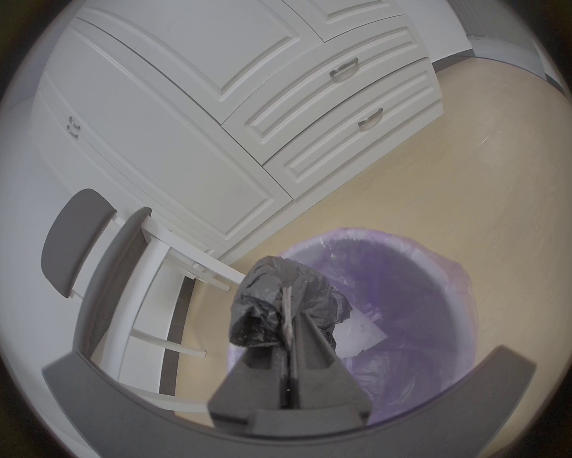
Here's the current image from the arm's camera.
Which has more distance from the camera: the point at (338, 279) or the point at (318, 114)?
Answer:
The point at (318, 114).
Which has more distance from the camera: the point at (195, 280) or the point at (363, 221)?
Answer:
The point at (195, 280).
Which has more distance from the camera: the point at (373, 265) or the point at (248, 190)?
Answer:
The point at (248, 190).
